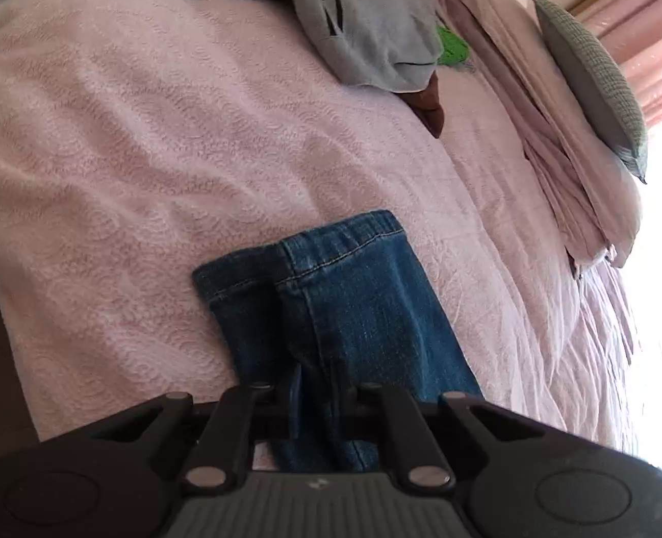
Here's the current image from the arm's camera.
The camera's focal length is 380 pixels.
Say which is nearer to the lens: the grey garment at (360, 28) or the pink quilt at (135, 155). the pink quilt
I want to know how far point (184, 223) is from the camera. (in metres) 0.173m
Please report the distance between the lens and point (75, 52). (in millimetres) 154mm
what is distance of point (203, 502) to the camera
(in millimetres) 51mm
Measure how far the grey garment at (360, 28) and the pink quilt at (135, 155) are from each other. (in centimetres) 26.4cm
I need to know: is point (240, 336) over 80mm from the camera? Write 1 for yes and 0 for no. 1
